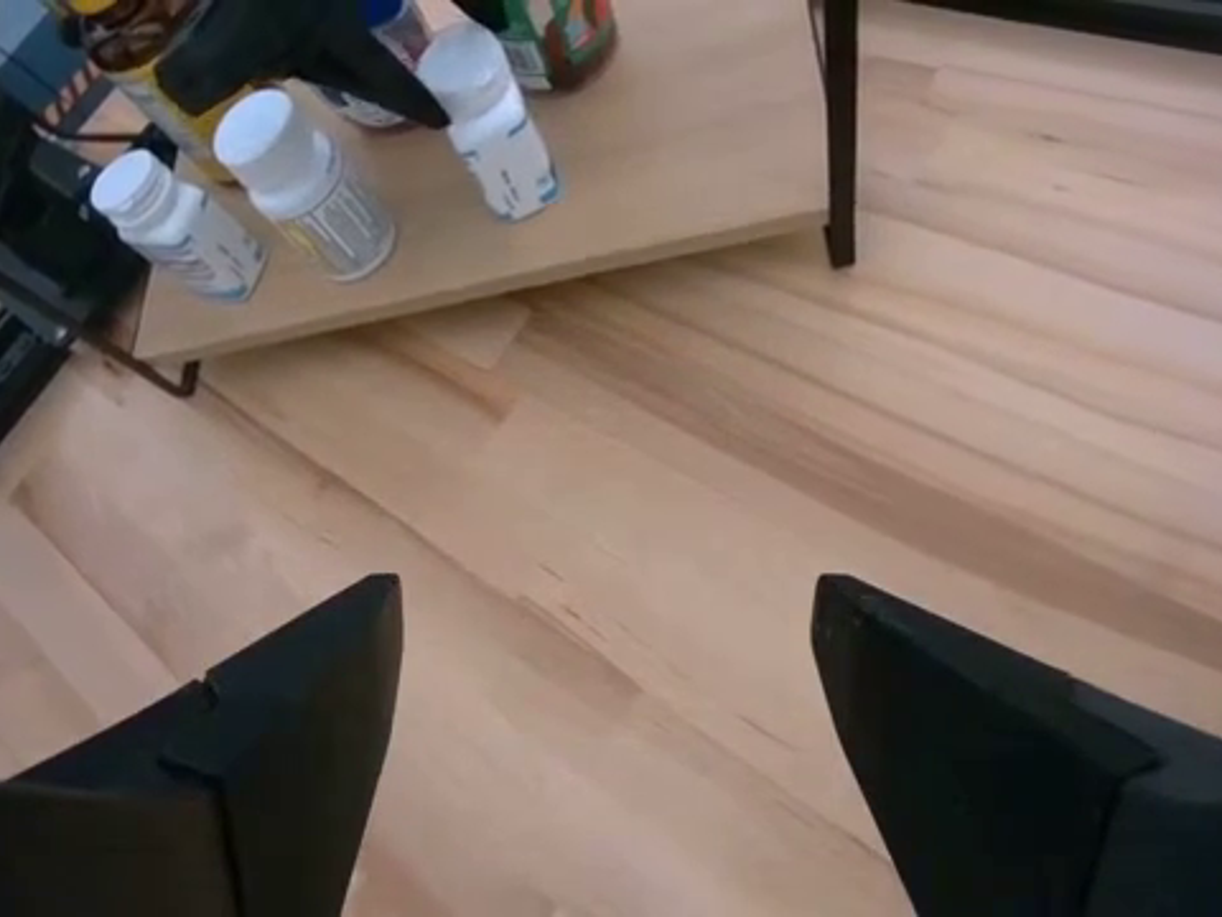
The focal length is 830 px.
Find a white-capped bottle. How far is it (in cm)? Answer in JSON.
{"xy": [174, 225], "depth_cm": 42.7}
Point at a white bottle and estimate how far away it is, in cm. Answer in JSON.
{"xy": [281, 156], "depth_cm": 37.7}
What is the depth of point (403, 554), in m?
0.427
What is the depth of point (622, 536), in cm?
38.9
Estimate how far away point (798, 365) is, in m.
0.392
